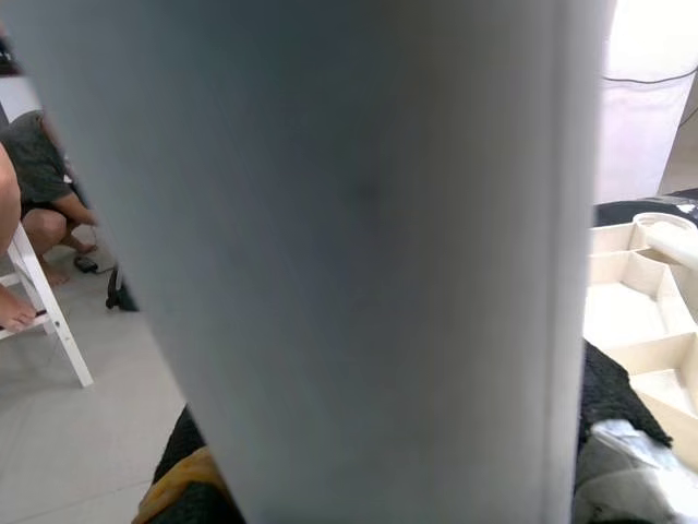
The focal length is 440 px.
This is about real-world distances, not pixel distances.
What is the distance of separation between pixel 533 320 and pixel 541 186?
0.016 meters

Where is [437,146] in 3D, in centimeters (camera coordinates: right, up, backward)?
(0.9, 1.1, -4.4)

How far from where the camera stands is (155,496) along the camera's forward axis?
0.063 metres

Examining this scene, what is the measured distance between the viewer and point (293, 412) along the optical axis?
0.188ft

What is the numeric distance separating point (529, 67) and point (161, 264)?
0.144ft

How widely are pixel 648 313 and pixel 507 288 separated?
0.337 metres

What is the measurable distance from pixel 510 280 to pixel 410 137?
0.020 metres

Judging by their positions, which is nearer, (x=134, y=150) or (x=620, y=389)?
(x=134, y=150)

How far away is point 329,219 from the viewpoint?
0.153ft

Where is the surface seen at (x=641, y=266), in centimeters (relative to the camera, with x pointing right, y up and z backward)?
(22.0, -0.6, -32.5)

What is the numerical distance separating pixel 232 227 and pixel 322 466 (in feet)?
0.116

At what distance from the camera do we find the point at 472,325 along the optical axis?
51 millimetres

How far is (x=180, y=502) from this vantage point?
6.2cm

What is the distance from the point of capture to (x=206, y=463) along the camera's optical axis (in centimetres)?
6.6

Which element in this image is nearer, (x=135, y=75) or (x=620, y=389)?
(x=135, y=75)

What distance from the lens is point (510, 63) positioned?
42 millimetres

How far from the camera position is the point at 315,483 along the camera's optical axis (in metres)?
0.062

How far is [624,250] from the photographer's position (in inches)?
13.10

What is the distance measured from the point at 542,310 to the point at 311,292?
0.028m

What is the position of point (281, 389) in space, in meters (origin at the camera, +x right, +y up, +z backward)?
(-0.008, -0.017, -0.056)
